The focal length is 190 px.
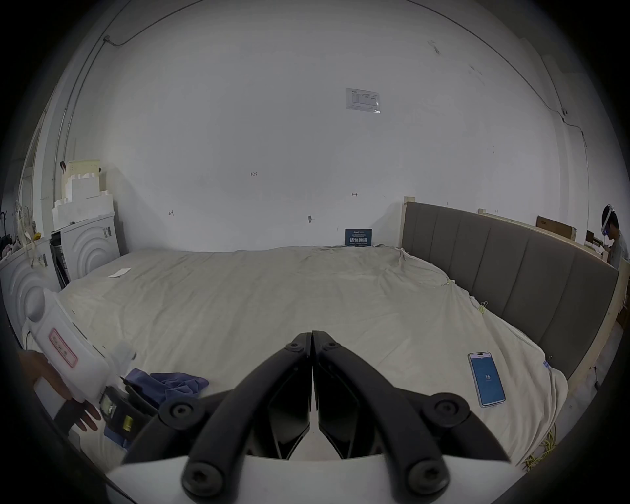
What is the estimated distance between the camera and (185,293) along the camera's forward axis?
0.57m

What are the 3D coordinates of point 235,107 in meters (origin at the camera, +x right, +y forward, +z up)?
(-0.493, 0.860, 0.900)

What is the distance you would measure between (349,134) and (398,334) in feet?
3.51

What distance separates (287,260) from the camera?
91.4 cm

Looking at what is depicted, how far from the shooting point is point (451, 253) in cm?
62.5

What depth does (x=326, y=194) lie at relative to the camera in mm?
1075

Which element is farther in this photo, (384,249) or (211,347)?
(384,249)

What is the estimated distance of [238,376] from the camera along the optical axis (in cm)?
30.2

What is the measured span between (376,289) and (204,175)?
45.68 inches

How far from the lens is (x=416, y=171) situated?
3.440 ft

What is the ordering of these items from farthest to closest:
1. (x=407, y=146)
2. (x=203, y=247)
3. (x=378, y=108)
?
(x=203, y=247)
(x=407, y=146)
(x=378, y=108)

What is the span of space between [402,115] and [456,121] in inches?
20.16

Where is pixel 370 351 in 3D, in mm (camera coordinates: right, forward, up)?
(124, 372, -223)

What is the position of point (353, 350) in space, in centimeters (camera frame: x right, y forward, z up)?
(8.6, 38.0, -22.1)

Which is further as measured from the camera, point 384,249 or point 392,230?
point 392,230

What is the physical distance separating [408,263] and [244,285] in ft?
2.33

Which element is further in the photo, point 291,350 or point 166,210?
point 166,210

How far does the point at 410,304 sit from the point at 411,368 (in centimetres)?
24.1

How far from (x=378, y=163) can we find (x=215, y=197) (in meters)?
1.03

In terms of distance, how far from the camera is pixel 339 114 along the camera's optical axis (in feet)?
3.02

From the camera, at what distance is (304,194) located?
3.504 feet

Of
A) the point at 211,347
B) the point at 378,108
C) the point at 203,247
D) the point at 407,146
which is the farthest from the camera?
the point at 203,247

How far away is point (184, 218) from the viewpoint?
1055 mm
